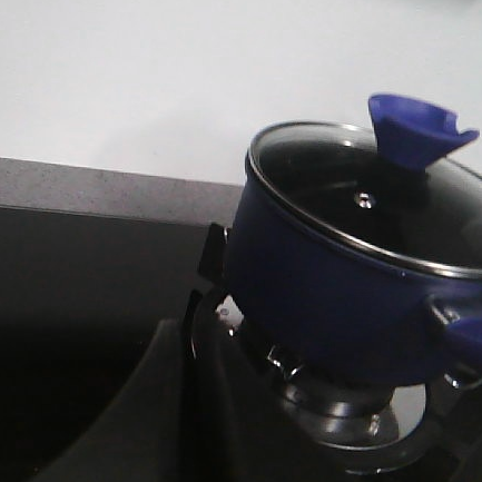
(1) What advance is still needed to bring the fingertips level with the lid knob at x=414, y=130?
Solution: 17.7 cm ahead.
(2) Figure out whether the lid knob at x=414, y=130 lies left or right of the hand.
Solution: Right!
